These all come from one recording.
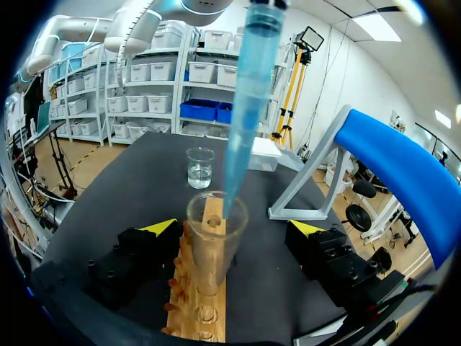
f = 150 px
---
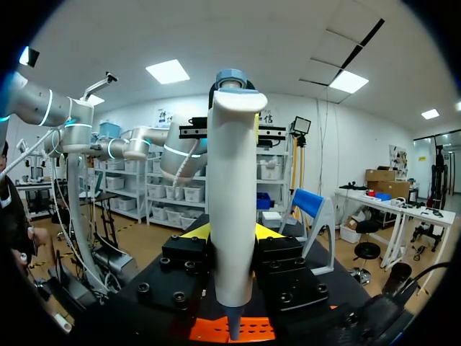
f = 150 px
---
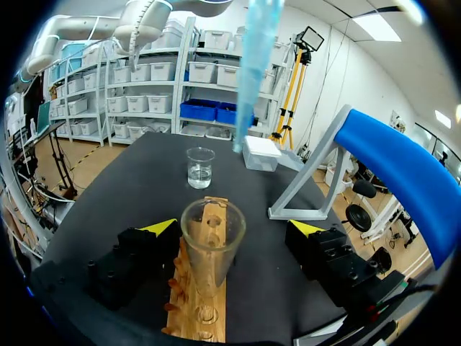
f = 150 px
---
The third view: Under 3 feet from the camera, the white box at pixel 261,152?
yes

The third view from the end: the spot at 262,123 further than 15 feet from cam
no

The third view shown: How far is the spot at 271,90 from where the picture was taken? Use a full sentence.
The camera sees the spot at 271,90 at a depth of 6.2 feet.

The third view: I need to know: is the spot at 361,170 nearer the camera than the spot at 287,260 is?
no

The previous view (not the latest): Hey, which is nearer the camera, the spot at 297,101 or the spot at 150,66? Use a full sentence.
Depth-wise, of the spot at 297,101 and the spot at 150,66, the nearer is the spot at 150,66.

